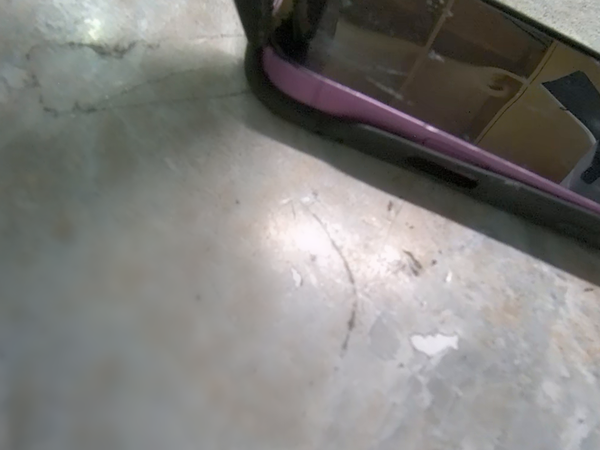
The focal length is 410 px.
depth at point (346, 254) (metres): 0.088
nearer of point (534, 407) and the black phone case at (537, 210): point (534, 407)
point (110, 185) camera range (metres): 0.078
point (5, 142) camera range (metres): 0.075
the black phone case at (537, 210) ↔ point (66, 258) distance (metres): 0.109
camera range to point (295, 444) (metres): 0.067
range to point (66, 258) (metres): 0.069
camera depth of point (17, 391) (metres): 0.058
